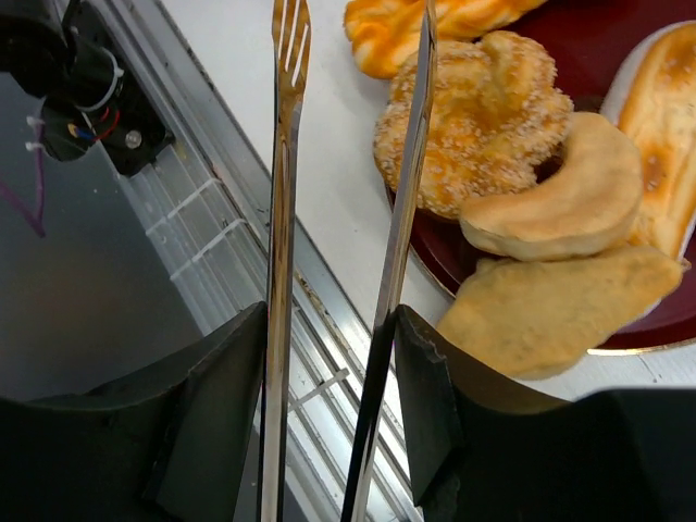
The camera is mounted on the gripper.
Compute the depth of pixel column 57, row 430 in camera coordinates. A rough figure will do. Spell it out. -> forty-six millimetres
Depth check: which is nearer the camera, pixel column 645, row 50 or pixel column 79, row 220? -> pixel column 645, row 50
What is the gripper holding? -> It has a pair of long metal utensils, at least one of them a fork, at its fingers.
Figure out whether pixel column 346, row 81 or the sesame bun at column 479, row 119 is nearer the camera. -> the sesame bun at column 479, row 119
Can you tell how far pixel column 24, row 422 is from the camera? A rough figure will do. Spell it out. -> forty-two millimetres
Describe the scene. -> A robot gripper with black fingers and long metal utensils is above a white surface. On the right, several baked goods sit on a dark red plate with a gold rim. On the left there is a metal frame, with a black device and some wires near the top.
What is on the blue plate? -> The plate is dark red, not blue, and it holds several baked goods.
